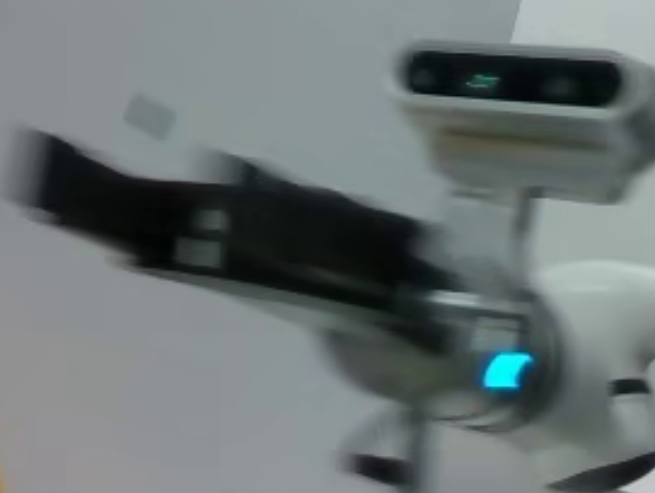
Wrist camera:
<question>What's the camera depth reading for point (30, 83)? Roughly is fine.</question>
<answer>90 cm.</answer>
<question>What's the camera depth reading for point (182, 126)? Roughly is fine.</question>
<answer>89 cm.</answer>
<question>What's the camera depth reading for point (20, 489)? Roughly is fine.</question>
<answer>91 cm.</answer>
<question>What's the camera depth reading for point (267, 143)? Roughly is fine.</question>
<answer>89 cm.</answer>
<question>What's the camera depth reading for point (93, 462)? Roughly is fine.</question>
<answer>91 cm.</answer>
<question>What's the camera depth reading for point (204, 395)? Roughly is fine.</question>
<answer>90 cm.</answer>
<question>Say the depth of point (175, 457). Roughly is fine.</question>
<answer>90 cm.</answer>
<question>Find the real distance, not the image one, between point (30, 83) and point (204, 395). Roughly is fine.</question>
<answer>22 cm.</answer>
